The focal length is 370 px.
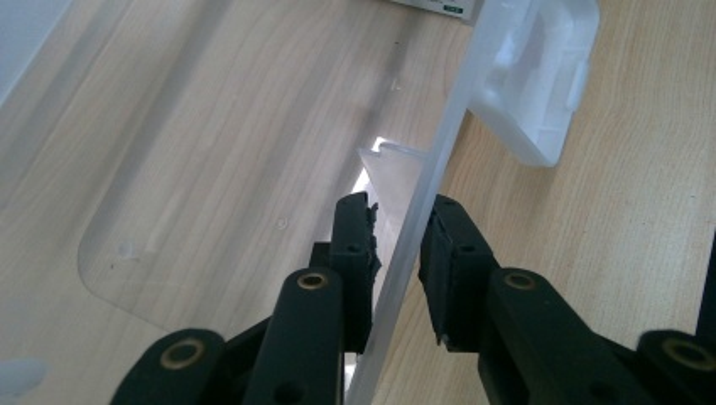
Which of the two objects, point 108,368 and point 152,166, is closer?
point 108,368

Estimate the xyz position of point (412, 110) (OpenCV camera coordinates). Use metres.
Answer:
(0.029, -0.049, 0.196)

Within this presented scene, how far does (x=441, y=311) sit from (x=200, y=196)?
0.164 metres

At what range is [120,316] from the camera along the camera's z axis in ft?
0.633

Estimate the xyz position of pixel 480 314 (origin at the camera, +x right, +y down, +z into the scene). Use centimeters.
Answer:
(2.6, 2.4, 7.7)

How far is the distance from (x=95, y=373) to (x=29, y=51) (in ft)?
0.720

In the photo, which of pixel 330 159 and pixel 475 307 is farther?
pixel 330 159

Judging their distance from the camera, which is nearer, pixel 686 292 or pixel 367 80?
pixel 686 292

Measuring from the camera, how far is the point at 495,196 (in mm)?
179

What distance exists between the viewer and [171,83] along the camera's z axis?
0.736 feet

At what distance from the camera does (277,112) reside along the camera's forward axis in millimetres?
208

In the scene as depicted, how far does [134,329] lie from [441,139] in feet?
0.628

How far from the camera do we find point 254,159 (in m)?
0.204

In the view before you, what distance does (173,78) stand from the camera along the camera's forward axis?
225 millimetres

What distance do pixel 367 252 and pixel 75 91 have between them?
0.256 metres

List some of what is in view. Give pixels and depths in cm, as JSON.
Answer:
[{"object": "white latch", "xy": [541, 76], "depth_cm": 13.2}]

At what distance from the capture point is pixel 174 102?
221 millimetres

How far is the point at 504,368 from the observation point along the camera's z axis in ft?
0.221
